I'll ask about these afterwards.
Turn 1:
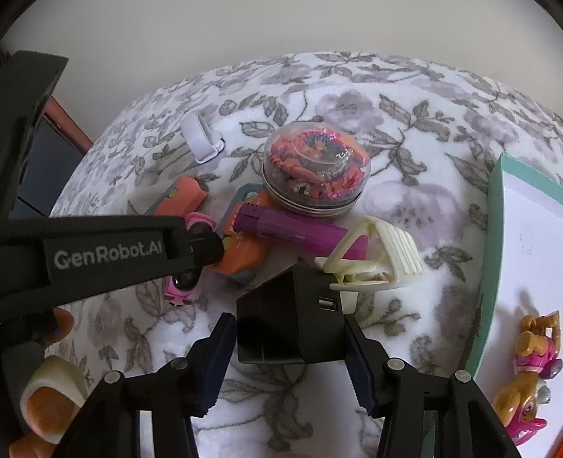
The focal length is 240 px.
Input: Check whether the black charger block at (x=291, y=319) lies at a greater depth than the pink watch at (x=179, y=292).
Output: No
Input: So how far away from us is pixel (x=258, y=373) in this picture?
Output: 12.2 centimetres
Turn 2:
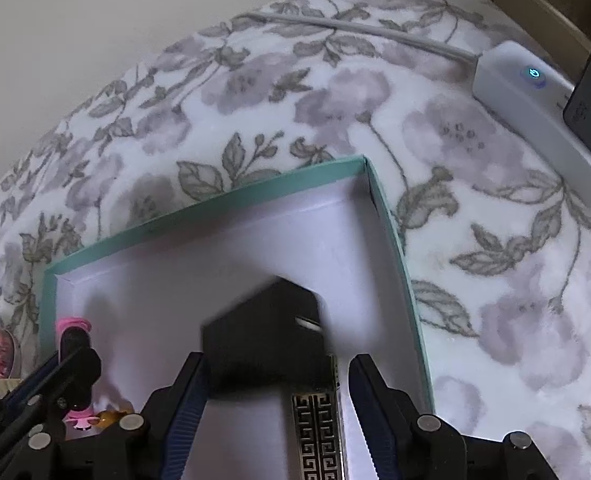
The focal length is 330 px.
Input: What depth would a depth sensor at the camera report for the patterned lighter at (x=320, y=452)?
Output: 11.7 centimetres
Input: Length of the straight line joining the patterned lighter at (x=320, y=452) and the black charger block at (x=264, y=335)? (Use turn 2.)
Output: 5.7 centimetres
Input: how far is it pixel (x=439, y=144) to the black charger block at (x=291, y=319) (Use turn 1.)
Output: 18.5 centimetres
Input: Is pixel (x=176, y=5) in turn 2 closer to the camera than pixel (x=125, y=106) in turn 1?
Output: Yes
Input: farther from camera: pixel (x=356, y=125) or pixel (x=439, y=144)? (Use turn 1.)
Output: Pixel (x=356, y=125)
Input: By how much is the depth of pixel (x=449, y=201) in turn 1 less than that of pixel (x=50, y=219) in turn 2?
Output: 11.3 centimetres
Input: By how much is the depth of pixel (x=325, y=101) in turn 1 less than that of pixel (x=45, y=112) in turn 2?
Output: 8.6 centimetres
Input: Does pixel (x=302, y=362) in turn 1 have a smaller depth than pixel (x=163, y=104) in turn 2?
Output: Yes
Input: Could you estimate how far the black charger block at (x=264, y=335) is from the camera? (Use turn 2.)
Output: 12.3 centimetres
